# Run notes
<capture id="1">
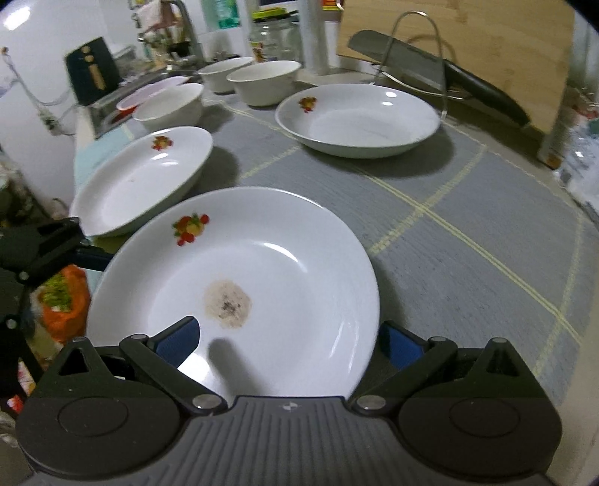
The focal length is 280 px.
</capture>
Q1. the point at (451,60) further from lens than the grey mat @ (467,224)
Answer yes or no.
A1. Yes.

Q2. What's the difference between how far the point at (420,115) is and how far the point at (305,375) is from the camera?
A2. 13.1 cm.

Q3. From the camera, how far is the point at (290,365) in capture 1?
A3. 14.0 cm.

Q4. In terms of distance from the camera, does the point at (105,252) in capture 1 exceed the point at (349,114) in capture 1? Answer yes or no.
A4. No.

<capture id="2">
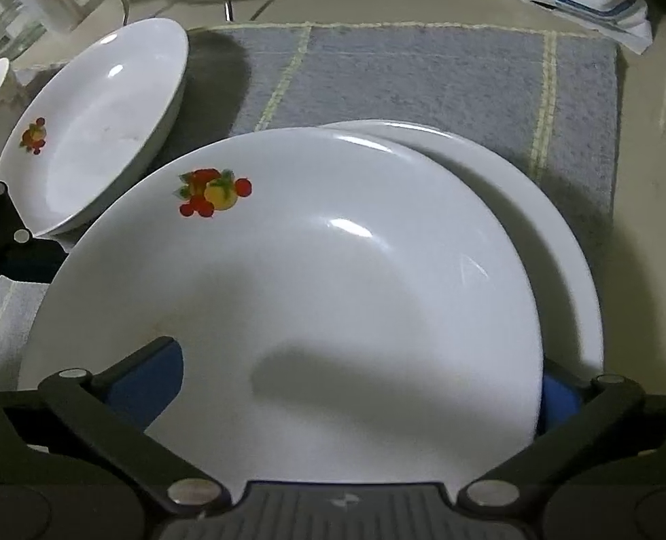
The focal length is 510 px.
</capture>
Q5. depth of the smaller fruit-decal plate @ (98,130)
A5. 31.9 cm.

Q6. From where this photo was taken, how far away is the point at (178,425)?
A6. 16.5 cm.

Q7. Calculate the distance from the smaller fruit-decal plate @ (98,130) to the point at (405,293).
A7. 27.0 cm.

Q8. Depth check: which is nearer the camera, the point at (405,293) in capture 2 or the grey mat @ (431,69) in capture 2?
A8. The point at (405,293) in capture 2.

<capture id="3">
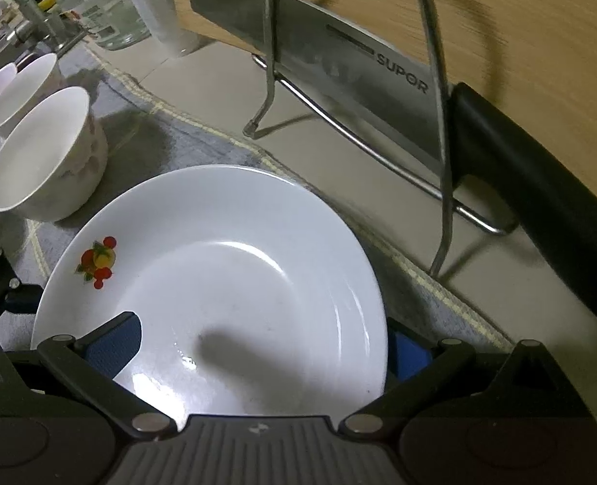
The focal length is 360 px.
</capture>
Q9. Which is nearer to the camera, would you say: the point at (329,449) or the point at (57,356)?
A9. The point at (329,449).

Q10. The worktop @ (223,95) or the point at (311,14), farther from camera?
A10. The worktop @ (223,95).

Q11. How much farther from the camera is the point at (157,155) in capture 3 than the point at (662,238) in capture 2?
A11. 7.3 cm.

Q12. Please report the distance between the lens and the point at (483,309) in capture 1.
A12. 14.6 cm.

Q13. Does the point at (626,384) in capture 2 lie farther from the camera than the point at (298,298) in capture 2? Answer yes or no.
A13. No.

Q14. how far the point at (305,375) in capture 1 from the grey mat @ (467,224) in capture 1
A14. 17.1 cm.

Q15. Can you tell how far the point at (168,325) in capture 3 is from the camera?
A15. 17.3 cm.

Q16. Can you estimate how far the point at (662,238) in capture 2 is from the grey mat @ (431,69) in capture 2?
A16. 13.8 cm.

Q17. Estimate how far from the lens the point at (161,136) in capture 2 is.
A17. 25.6 cm.

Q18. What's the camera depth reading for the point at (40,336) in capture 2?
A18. 16.4 cm.

